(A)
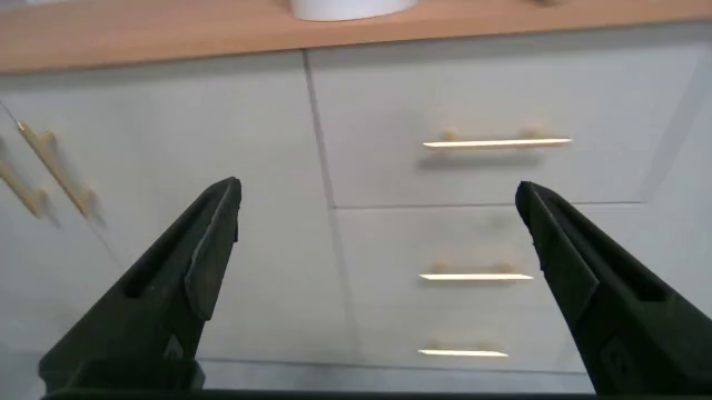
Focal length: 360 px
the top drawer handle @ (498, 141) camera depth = 43.0 centimeters
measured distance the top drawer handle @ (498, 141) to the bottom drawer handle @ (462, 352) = 44.4 centimeters
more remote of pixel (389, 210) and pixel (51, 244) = pixel (51, 244)
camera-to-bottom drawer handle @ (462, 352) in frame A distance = 68.9 centimeters
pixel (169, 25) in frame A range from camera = 44.9 centimeters
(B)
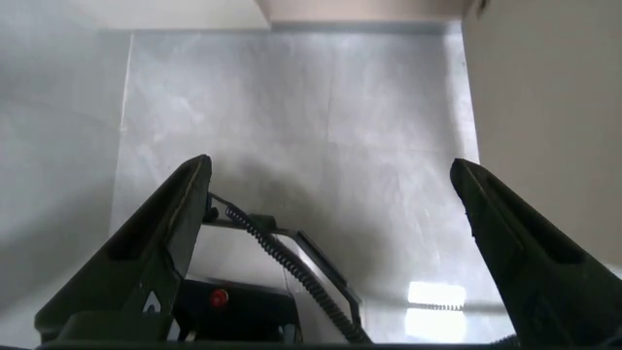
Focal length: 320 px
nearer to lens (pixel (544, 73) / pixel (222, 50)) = pixel (544, 73)
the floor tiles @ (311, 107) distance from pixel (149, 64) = 45.9 centimeters
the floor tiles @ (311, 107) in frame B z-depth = 77.9 centimeters
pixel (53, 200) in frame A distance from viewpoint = 54.0 centimeters
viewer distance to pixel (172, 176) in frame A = 49.8 centimeters
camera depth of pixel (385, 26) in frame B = 74.0 centimeters
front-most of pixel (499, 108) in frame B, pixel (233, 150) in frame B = pixel (499, 108) in frame B
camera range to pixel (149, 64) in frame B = 85.2 centimeters
